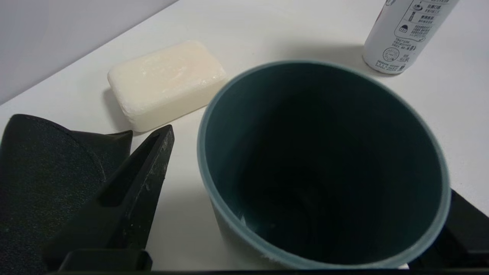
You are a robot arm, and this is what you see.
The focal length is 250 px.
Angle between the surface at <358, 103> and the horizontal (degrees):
83
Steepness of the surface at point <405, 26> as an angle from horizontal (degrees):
88
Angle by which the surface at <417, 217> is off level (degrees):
84
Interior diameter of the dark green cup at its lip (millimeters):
64
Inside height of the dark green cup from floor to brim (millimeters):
98
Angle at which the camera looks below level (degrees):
55
